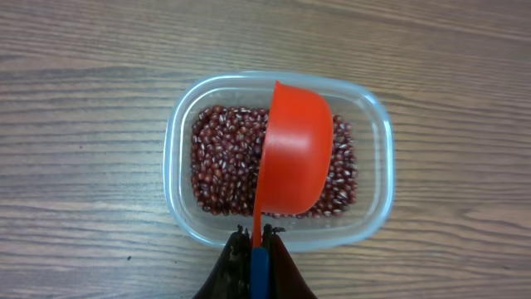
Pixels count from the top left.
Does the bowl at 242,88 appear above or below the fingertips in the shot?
above
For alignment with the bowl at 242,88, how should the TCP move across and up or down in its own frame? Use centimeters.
left by 1.5 cm / up by 3.1 cm
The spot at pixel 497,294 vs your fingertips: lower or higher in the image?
lower
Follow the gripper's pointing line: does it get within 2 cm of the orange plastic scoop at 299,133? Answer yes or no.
no
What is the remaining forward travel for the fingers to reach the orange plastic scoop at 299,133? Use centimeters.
about 4.0 cm
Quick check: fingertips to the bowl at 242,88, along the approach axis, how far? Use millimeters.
about 116 mm
